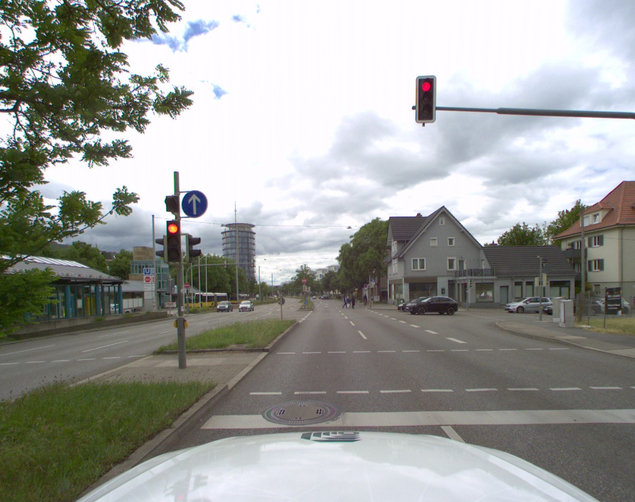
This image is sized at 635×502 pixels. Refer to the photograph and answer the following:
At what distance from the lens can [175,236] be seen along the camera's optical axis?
773cm

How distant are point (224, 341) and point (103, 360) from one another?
121 inches

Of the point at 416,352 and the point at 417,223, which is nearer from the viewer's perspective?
the point at 416,352

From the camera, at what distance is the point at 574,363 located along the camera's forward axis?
7571 millimetres

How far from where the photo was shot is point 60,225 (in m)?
4.18

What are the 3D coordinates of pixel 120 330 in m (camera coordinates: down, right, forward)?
(4.99, -12.43, 22.45)

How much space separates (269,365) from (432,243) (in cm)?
3915

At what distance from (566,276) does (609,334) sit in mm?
32759

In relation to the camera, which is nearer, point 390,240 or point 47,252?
point 47,252

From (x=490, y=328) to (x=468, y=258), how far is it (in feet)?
96.2

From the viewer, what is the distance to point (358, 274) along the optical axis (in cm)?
6014

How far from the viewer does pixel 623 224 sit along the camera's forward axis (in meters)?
38.7

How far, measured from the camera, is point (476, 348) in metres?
10.0

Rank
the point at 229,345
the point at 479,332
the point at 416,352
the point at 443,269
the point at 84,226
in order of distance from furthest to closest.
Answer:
the point at 443,269 → the point at 479,332 → the point at 229,345 → the point at 416,352 → the point at 84,226

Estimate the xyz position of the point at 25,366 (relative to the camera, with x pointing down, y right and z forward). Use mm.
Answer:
(2919, -7414, 8954)

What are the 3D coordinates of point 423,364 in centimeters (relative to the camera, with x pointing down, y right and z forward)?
(251, 238, 767)

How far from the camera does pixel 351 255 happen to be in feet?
213

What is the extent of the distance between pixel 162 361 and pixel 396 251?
41.8 metres

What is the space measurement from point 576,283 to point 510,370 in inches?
1587

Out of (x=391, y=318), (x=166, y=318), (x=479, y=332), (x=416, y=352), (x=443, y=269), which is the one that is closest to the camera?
(x=416, y=352)

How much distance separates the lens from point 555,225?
58292 millimetres

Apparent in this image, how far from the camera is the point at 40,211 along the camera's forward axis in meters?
4.05

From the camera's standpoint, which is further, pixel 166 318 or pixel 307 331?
pixel 166 318
